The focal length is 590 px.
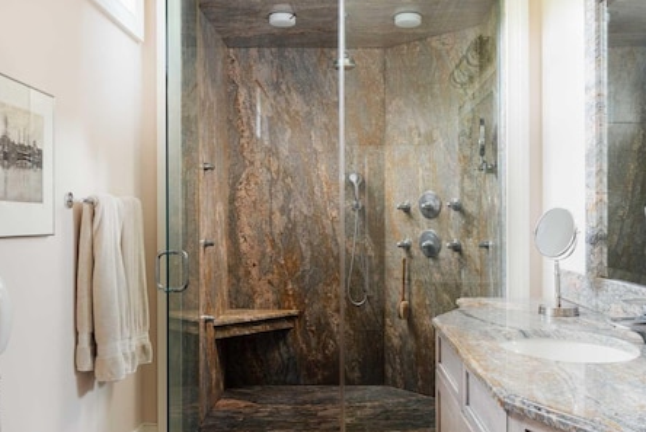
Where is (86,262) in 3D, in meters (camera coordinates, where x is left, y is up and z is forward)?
(0.89, -0.18, 2.24)

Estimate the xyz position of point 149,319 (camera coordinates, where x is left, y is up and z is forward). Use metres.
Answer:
(0.82, -0.49, 2.78)

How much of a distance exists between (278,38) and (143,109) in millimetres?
1441

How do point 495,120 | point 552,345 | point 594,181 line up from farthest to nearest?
point 495,120
point 594,181
point 552,345

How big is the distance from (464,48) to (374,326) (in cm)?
163

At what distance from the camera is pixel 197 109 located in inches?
122

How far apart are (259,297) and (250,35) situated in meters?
1.86

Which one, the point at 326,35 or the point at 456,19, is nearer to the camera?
the point at 456,19

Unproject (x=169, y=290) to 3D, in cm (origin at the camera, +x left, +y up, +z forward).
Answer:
(63, -31, 242)

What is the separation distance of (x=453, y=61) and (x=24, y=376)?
8.41ft

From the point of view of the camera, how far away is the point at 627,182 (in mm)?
2039

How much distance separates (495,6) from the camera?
3.00m

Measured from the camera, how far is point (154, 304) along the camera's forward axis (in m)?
2.92

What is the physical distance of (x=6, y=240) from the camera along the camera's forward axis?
5.90 ft

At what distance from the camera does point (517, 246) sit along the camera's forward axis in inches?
113

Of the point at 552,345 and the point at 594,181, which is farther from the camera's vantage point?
the point at 594,181

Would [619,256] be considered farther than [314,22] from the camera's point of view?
No

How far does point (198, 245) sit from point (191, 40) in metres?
1.05

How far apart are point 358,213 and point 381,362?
2.95ft

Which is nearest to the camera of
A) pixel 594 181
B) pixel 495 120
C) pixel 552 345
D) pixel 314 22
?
pixel 552 345

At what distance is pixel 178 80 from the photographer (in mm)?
2579

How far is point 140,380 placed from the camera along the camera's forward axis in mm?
2895

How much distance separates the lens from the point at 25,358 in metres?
1.89
